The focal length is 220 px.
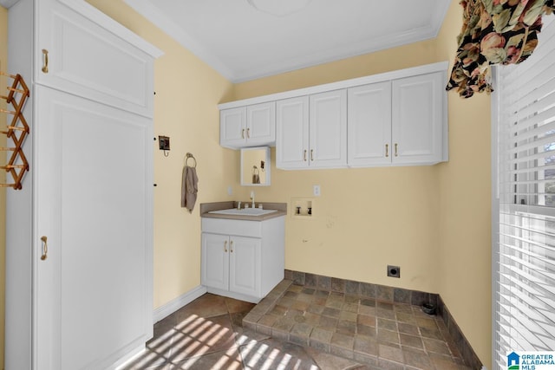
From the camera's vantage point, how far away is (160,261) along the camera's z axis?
2.07 metres

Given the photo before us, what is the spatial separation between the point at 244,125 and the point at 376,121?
1.47 metres

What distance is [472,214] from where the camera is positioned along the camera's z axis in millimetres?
1451

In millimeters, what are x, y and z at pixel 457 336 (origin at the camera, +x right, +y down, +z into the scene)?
(1330, 1121, 1648)

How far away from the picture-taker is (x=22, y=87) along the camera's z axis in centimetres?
115

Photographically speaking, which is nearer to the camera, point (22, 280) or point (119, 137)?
point (22, 280)

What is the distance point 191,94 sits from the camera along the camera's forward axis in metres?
2.42

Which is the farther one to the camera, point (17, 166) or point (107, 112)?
point (107, 112)

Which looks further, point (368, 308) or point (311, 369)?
point (368, 308)

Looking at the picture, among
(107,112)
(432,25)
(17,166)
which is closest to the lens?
(17,166)

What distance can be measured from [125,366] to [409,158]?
2695 mm

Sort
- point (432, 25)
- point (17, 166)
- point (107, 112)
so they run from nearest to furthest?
point (17, 166), point (107, 112), point (432, 25)

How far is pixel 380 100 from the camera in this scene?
81.5 inches

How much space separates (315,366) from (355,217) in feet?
4.66

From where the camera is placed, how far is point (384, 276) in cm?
234

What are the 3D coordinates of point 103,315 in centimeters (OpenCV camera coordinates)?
(-110, 83, 141)

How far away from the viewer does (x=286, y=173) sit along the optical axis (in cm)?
279

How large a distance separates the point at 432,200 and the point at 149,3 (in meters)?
3.11

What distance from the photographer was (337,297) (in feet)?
7.89

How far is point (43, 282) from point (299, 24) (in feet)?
8.78

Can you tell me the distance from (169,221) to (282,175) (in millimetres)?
1372

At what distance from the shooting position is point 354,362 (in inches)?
62.8

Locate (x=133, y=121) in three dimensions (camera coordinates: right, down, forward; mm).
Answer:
(-1029, -454, 1600)
